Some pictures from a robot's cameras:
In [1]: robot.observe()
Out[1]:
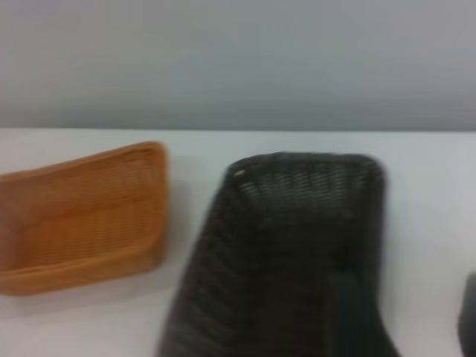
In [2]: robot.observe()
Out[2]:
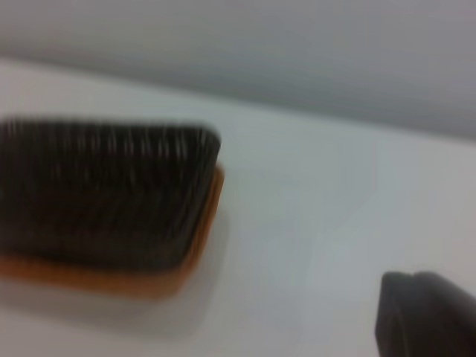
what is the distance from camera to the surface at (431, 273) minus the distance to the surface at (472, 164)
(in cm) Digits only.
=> -12
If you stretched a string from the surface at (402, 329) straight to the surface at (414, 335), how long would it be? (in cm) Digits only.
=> 1
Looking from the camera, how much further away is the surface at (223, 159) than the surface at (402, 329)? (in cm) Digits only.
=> 53
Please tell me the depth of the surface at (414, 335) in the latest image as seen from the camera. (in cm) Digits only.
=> 9
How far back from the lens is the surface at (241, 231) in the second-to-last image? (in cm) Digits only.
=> 58
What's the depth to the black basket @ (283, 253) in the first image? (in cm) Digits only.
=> 57
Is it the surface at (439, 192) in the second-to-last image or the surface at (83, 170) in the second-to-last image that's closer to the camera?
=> surface at (439, 192) in the second-to-last image
